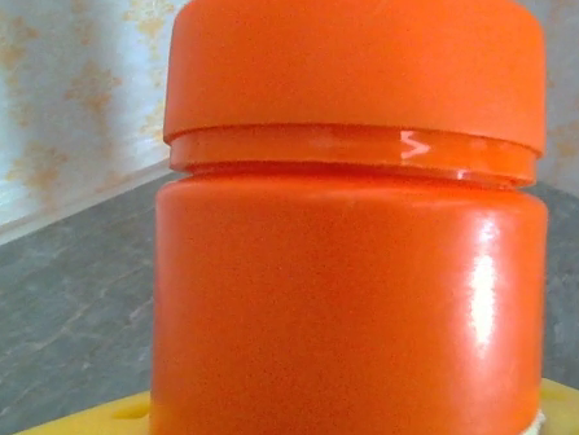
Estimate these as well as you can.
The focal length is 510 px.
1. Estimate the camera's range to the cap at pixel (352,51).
47 mm.
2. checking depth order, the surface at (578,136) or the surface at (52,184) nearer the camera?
The surface at (52,184).
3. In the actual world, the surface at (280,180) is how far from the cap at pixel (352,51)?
14 mm.
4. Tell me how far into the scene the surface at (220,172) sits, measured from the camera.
57 mm.
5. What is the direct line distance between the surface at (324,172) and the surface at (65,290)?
432 mm.
